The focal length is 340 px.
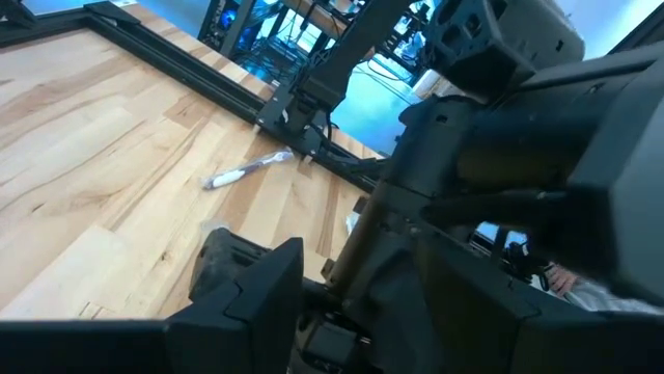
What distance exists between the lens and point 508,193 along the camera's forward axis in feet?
0.39

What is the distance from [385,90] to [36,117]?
405.6 cm

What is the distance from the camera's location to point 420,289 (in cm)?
14.8

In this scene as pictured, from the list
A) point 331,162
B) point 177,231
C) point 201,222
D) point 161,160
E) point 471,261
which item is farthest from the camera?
point 331,162

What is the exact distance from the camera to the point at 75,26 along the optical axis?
51.2 cm

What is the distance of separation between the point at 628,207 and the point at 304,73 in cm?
52.7

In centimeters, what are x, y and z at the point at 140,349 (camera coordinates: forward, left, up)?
(3.5, 2.0, -1.7)

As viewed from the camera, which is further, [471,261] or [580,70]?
[580,70]

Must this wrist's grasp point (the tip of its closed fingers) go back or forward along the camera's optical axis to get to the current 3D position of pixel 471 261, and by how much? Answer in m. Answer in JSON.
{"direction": "back", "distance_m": 0.025}

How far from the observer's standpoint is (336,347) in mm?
153

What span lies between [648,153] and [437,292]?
0.06m

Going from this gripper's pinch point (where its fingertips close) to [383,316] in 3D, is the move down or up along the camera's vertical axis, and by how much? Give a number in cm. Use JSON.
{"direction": "down", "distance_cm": 3.8}

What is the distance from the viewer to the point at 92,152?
0.38m

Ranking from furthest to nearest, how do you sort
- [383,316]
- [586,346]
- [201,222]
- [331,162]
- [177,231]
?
[331,162] → [201,222] → [177,231] → [383,316] → [586,346]

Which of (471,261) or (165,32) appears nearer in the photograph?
(471,261)

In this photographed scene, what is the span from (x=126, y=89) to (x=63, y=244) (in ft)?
0.90

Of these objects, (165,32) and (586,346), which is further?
(165,32)

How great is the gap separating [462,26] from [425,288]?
0.407 feet

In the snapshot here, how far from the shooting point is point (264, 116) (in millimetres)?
601

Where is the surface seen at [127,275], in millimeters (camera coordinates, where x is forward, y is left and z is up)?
(312, 194, -80)

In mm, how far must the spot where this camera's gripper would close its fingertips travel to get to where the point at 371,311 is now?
60

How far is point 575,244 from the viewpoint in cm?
9.4

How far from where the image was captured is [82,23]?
524 mm

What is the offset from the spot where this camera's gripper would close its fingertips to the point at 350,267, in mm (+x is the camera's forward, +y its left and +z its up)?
(57, 2, -19)

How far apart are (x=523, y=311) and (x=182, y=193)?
0.42m

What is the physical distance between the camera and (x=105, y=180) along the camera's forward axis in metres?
0.37

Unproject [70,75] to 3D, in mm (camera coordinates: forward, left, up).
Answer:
(445, 354, 154)
